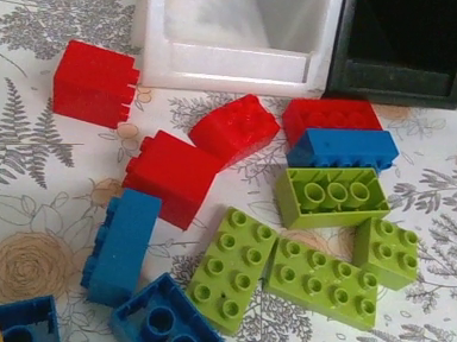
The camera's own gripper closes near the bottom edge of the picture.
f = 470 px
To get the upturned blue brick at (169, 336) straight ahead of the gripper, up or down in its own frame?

down

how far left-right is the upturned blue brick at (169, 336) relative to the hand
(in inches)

1.0 to the left

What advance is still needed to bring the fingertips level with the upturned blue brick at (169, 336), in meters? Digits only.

0.085

